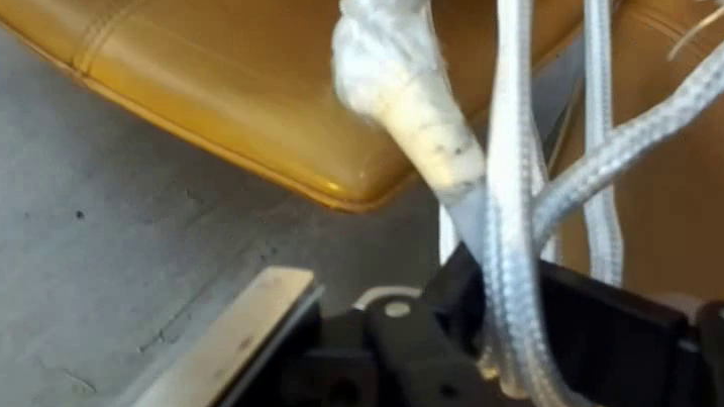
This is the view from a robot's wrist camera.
### Is it more than 0.073 m from the camera to the cream-coloured wrap @ <427, 129>?
Yes

### Is it more than 1 m from the camera to point <623, 185>?
No

### Is it more than 0.27 m from the camera to point <655, 360>?
No

### Is it more than 0.6 m from the camera to point <676, 78>?
No

### Is it more than 0.56 m from the camera to point <210, 104>?
No

### Is it more than 0.2 m from the camera to point <29, 279>?
Yes

### Point <485, 269> — depth? Tell me briefly.
Maybe 0.145 m.

### What's the z-distance of point <41, 289> from the camera? Tell me briefly.
Point <41, 289> sits about 0.500 m away.

